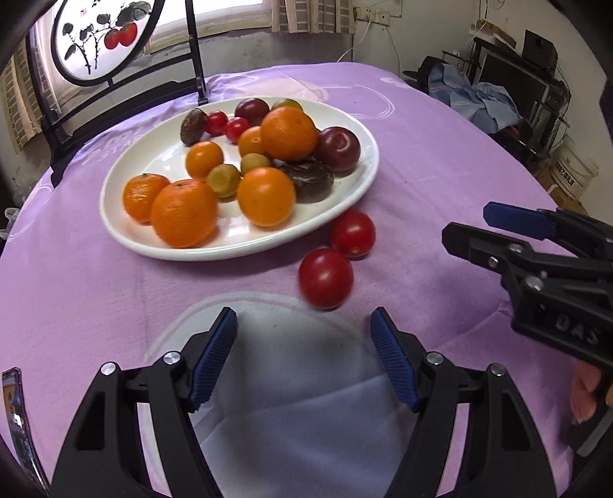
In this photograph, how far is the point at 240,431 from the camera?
0.091m

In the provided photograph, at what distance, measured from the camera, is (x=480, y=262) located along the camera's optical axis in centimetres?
8.8

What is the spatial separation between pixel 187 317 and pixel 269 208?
83 mm

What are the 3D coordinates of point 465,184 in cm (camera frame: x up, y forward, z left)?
(7.0, 19.5, -16.9)

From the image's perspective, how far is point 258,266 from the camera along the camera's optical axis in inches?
5.76

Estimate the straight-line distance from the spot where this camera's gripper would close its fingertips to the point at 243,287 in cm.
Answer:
3.9

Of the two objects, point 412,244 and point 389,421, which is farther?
point 412,244

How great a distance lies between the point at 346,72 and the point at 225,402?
561mm

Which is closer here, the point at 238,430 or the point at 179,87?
the point at 238,430

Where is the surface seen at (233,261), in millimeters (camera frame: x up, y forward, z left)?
(-6, 148, 45)

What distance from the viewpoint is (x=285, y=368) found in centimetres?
11.2

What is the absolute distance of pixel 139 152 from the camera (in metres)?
0.194

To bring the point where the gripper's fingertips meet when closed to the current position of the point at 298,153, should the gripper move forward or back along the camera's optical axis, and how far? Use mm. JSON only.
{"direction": "forward", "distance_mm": 28}

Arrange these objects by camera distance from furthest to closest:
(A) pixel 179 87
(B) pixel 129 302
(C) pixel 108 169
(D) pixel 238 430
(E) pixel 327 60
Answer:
(E) pixel 327 60 → (A) pixel 179 87 → (C) pixel 108 169 → (B) pixel 129 302 → (D) pixel 238 430

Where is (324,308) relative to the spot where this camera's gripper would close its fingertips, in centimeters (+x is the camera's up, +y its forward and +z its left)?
(0.3, 0.1, -1.2)

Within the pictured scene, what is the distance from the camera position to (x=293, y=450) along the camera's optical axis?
3.39 inches

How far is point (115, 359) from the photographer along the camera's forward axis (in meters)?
0.106

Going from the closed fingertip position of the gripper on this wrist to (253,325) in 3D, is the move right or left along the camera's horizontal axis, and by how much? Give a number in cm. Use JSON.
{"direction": "left", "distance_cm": 2.8}

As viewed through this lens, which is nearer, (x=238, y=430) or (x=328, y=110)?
(x=238, y=430)

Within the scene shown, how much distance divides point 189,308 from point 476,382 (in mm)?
152

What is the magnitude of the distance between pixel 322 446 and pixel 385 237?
13.8cm

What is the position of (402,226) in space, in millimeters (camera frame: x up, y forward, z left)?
(20, 166, -75)

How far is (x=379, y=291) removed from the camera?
136mm

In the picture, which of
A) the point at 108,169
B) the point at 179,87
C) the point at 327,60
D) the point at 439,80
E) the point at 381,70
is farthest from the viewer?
the point at 327,60

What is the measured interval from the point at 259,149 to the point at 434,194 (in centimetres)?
15.8

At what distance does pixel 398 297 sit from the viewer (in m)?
0.133

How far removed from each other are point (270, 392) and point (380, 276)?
0.309 ft
